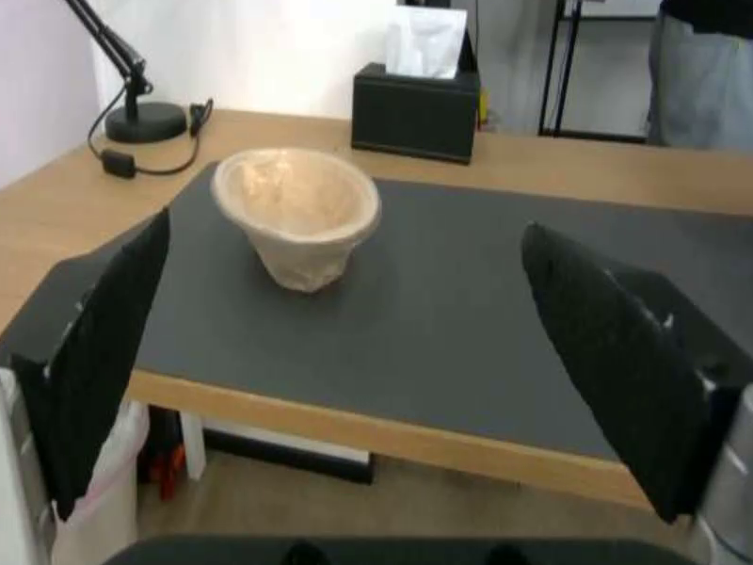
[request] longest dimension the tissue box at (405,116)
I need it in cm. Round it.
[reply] about 20cm
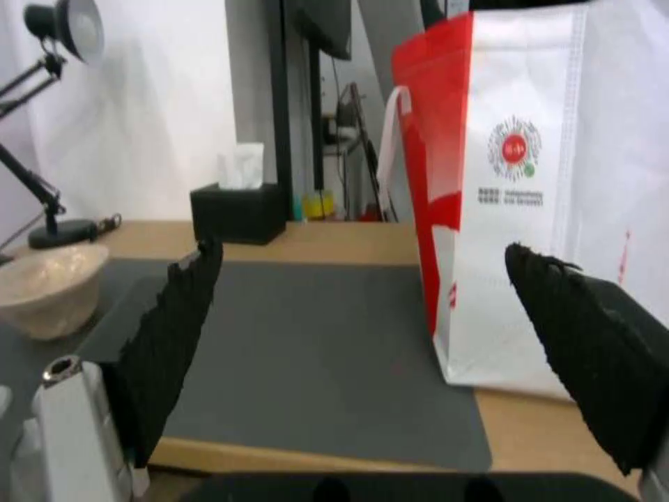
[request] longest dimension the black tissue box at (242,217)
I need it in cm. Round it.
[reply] about 23cm
